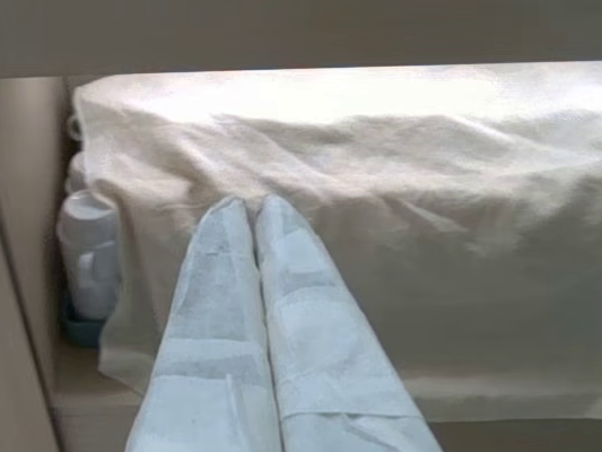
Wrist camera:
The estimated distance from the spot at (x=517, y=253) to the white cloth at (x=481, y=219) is 5 centimetres.
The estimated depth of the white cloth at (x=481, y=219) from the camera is 80 centimetres.
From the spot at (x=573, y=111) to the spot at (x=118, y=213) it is 50 centimetres.
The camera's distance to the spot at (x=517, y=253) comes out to 80 centimetres.
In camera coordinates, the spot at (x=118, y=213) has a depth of 74 centimetres.
